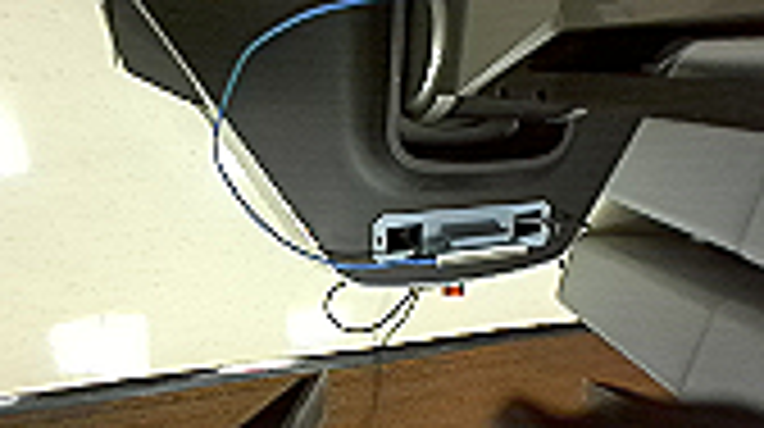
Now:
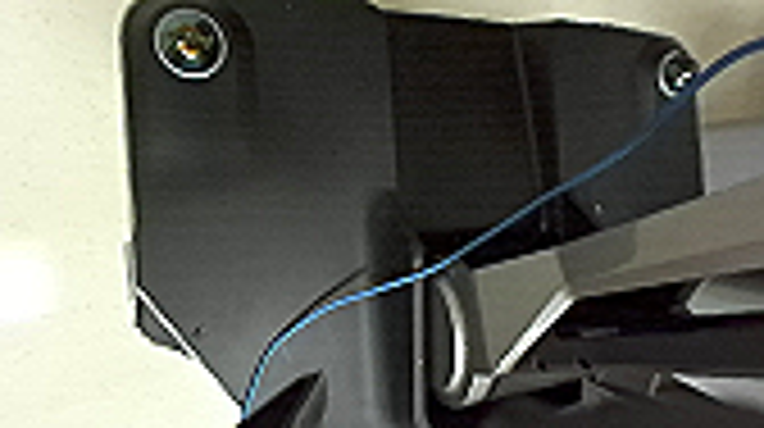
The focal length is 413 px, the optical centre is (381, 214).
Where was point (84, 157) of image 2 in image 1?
out of view
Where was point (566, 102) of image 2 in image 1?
out of view
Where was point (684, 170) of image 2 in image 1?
out of view
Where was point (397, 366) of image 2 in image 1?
[376, 84]
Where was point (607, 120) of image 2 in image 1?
out of view
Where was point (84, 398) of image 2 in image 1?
[67, 162]
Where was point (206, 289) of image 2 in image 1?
out of view
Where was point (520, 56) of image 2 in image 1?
out of view
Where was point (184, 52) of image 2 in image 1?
out of view
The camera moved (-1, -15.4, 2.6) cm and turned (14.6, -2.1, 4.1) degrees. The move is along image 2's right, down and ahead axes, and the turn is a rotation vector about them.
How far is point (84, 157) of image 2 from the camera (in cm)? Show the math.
Same point in image 1: out of view, so can't triangulate
Estimated depth ≈ 57.2 cm
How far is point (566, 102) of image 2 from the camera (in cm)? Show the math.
Same point in image 1: out of view, so can't triangulate
Estimated depth ≈ 46.1 cm
